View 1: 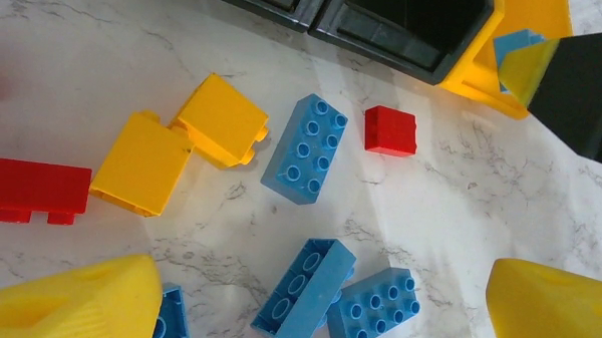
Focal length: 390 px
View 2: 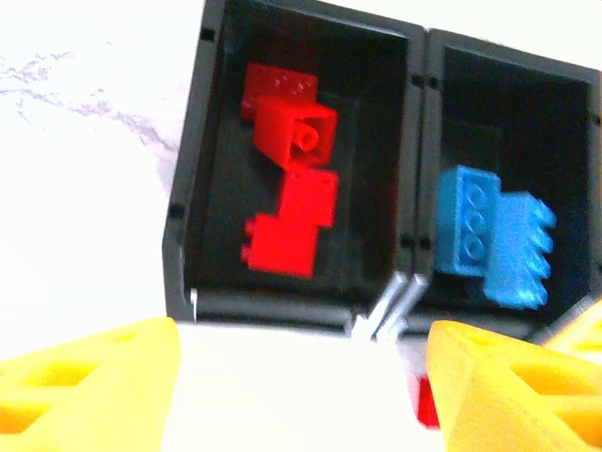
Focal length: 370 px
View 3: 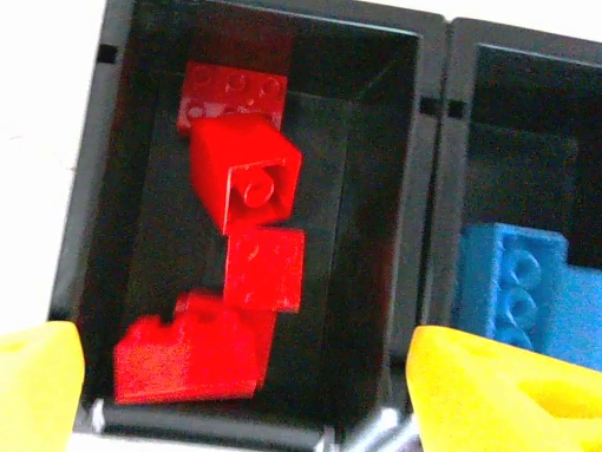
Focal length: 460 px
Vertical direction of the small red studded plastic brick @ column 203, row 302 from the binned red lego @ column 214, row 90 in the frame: down
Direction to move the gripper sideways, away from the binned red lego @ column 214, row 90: right.
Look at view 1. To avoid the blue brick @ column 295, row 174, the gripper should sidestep right.
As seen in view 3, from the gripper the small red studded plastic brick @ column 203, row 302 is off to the left.
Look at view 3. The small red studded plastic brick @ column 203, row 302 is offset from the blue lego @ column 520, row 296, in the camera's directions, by 0.129 metres to the left, 0.003 metres down and 0.006 metres forward.
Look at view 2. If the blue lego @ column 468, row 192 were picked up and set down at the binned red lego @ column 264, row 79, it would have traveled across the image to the left.
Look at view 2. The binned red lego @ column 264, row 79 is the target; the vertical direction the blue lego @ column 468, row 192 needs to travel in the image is up.
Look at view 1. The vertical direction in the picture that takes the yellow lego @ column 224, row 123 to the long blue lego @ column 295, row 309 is down.
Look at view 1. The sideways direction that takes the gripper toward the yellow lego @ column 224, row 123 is left.
